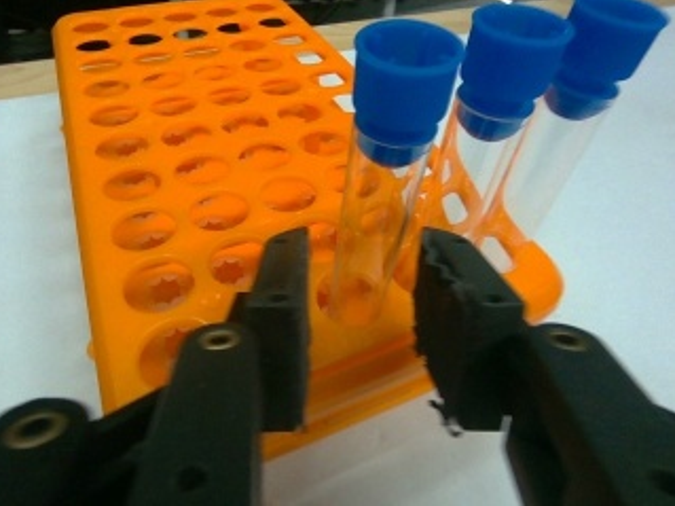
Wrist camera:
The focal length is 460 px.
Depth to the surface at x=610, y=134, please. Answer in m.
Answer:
0.276 meters
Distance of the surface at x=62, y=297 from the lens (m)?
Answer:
0.172 meters
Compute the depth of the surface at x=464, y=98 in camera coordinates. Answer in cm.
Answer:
8.5 centimeters
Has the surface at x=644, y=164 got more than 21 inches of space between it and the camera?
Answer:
no
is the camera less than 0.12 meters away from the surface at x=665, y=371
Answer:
no
